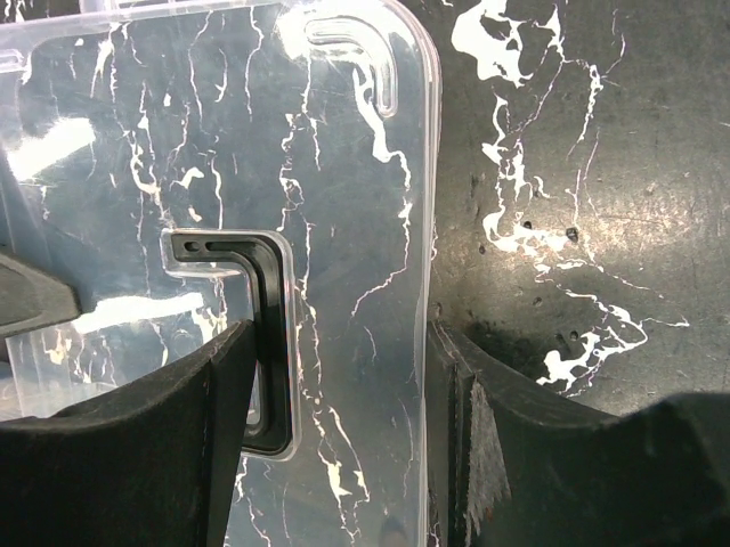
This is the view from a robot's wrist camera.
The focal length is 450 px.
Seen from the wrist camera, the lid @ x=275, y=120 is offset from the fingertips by 0.034 metres left.
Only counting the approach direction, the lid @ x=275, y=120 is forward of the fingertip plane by 0.115 metres.
